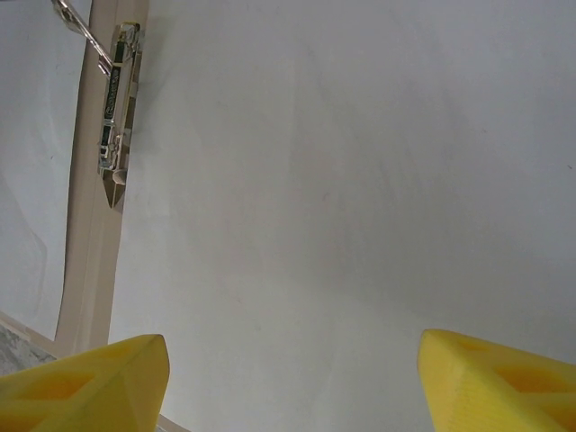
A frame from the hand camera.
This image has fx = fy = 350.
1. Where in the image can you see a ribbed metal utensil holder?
ribbed metal utensil holder not found
